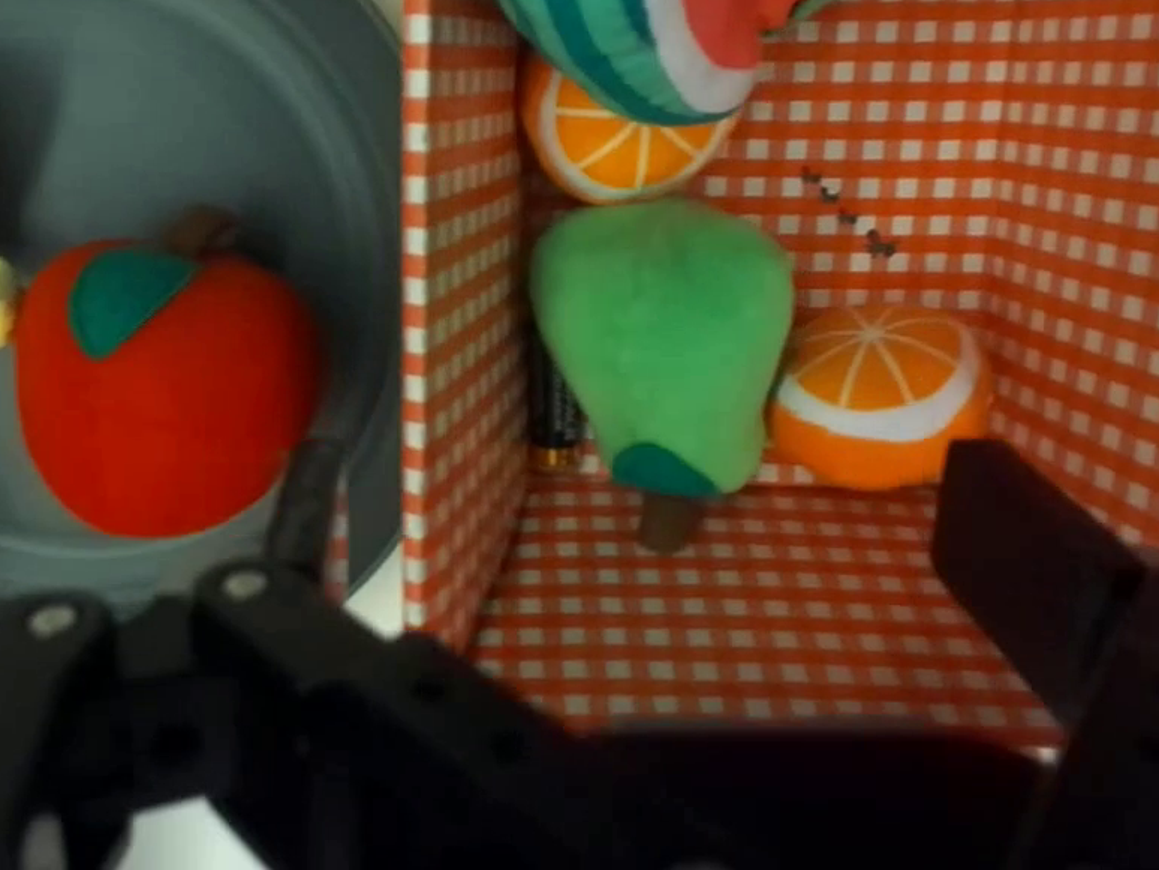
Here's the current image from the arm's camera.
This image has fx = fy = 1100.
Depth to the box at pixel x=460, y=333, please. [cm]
25.6 centimetres

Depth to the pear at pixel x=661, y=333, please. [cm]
26.7 centimetres

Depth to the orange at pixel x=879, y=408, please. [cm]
27.6 centimetres

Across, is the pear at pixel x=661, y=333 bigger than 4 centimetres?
yep

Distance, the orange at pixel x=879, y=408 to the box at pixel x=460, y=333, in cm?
10.9 centimetres

